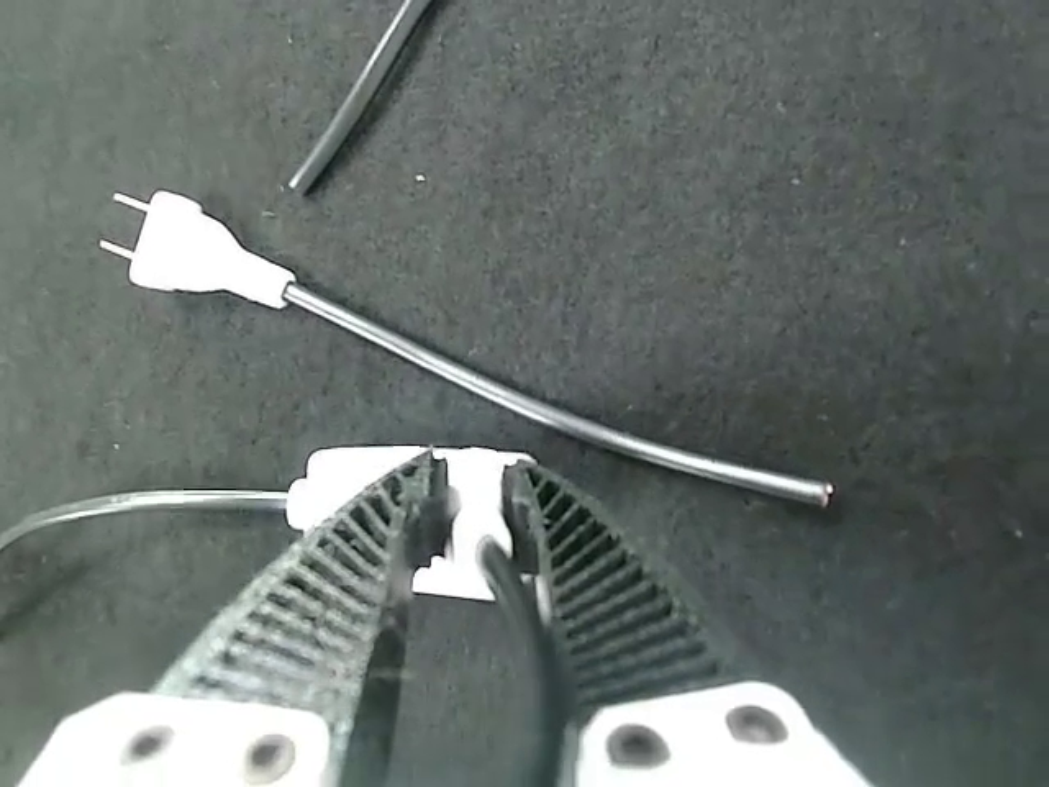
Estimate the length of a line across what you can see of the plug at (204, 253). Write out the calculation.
Actual size: about 3.9 cm
Endpoints: (140, 234), (292, 281)
Size in the image = sqrt((292 - 140)^2 + (281 - 234)^2) = 159 px
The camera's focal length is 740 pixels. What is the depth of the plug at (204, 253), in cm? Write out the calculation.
Depth = focal length * actual size / size in the image = 740 * 3.9 / 159 = 18.2 cm
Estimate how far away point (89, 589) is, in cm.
20.3
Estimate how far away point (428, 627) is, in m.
0.175
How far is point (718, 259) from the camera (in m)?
0.154
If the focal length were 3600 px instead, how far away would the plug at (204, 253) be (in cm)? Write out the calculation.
Depth = focal length * actual size / size in the image = 3600 * 3.9 / 159 = 88.3 cm
